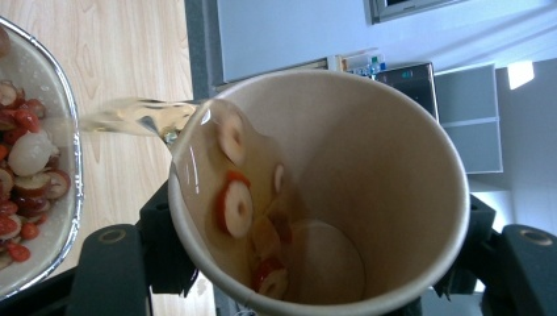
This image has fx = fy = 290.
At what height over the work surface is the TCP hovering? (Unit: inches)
10.5 in
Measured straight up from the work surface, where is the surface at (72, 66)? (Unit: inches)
0.0 in
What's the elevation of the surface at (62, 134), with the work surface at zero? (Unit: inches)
4.9 in
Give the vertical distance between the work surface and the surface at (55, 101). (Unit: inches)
4.8 in
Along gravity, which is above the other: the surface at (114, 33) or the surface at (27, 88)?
The surface at (27, 88)
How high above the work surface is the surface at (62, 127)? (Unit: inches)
4.9 in
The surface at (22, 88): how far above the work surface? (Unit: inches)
4.4 in
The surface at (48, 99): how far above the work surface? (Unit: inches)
4.7 in
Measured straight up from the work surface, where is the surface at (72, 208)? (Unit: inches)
5.0 in
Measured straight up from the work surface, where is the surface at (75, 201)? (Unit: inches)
5.0 in
